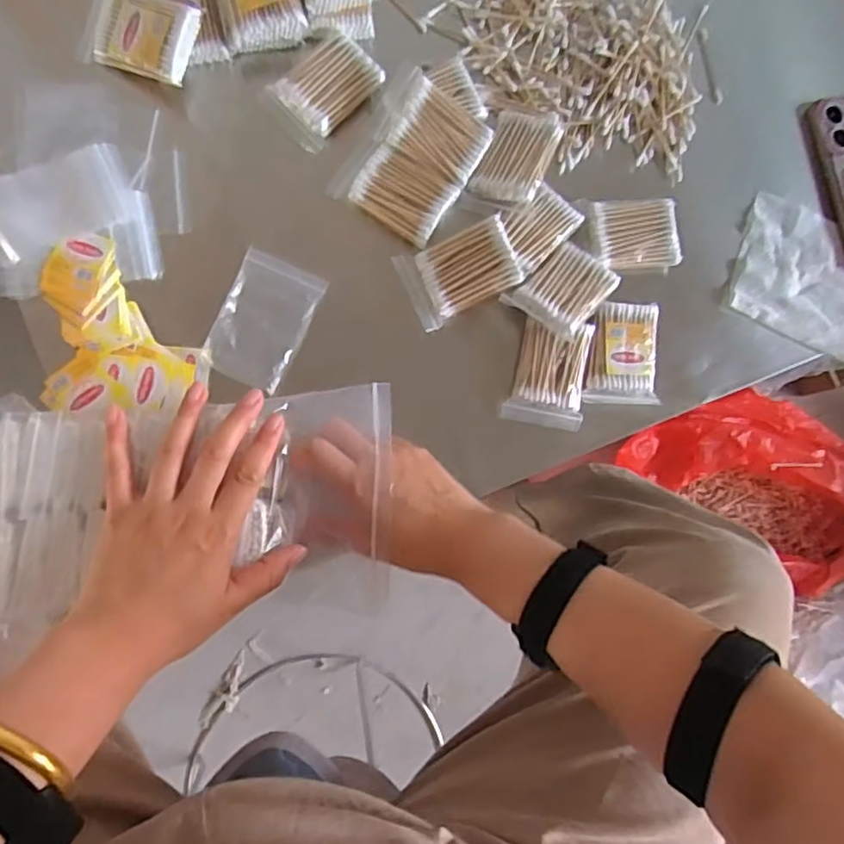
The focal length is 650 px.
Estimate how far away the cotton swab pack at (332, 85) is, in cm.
51.9
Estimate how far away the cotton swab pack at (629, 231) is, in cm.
54.8
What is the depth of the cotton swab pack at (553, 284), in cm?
52.0
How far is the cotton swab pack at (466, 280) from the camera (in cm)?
51.4
